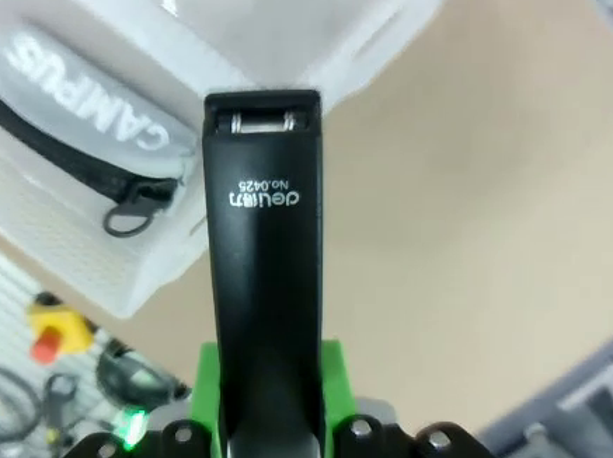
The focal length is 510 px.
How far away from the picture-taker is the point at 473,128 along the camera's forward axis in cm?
43.2

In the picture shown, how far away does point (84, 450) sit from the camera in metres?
0.094

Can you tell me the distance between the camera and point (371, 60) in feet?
1.082

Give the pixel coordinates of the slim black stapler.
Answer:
(263,264)

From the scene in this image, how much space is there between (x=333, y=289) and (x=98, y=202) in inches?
9.64

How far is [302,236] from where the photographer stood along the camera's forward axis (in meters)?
0.114

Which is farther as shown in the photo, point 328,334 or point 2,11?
point 328,334

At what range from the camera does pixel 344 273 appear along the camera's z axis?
50.2 centimetres

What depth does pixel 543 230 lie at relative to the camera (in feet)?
1.596

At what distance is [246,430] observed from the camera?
0.131 metres

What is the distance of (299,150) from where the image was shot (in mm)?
108

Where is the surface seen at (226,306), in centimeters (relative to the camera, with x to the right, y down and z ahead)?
(-1.9, 1.8, 11.9)

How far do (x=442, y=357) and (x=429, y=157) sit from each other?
251 mm

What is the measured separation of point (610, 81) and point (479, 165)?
0.521ft

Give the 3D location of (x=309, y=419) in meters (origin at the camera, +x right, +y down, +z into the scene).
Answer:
(0.001, 0.051, 0.131)

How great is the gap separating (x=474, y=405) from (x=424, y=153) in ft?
1.188

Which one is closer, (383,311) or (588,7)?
(588,7)

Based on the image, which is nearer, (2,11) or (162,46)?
(162,46)
